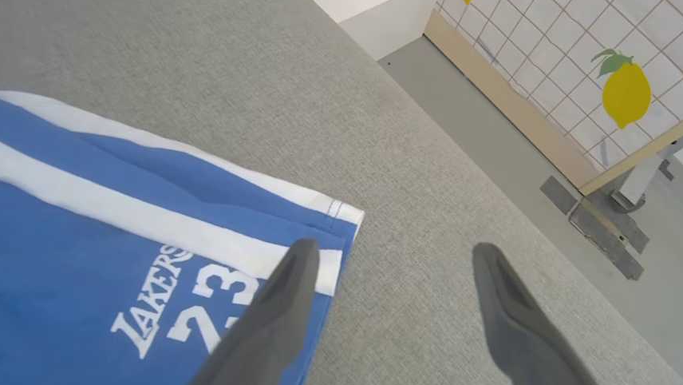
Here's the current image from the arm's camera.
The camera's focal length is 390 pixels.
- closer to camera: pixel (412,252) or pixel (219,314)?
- Pixel (219,314).
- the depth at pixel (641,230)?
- 73.5 centimeters.
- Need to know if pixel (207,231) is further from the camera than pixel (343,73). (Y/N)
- N.
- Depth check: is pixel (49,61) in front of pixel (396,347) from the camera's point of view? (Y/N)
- N.
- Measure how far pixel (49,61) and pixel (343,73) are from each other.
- 17.8 centimeters.
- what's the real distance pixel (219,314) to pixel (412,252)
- 11.3 centimeters.
